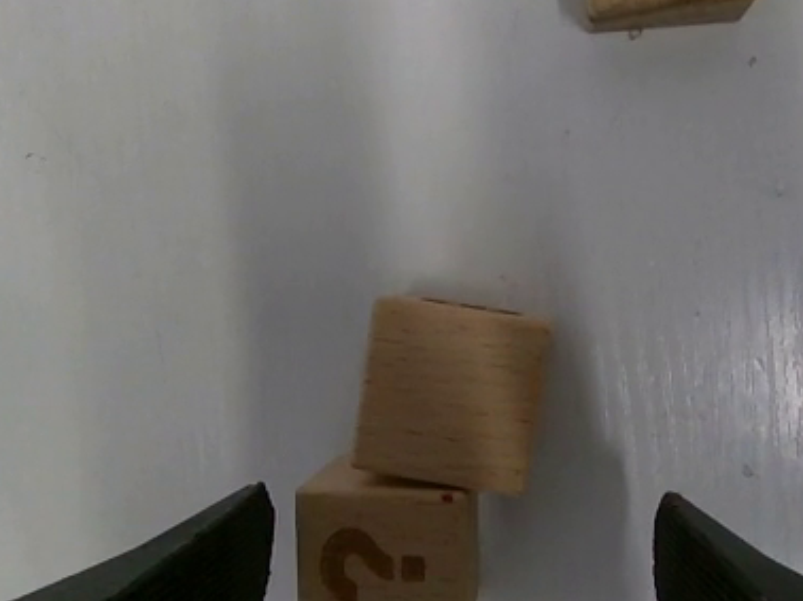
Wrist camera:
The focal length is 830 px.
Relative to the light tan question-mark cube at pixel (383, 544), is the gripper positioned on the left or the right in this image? right
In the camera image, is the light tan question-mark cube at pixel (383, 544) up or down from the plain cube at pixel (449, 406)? down
